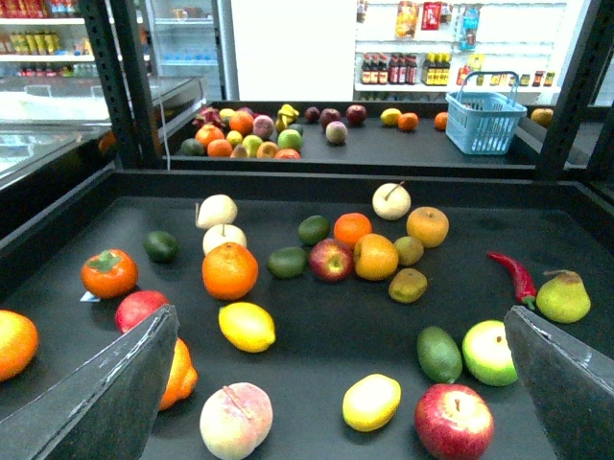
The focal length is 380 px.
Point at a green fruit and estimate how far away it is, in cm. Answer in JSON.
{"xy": [439, 358], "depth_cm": 53.0}
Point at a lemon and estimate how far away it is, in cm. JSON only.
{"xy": [247, 326], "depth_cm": 56.9}
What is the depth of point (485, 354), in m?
0.525
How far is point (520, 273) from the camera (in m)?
0.713
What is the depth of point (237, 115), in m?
1.448
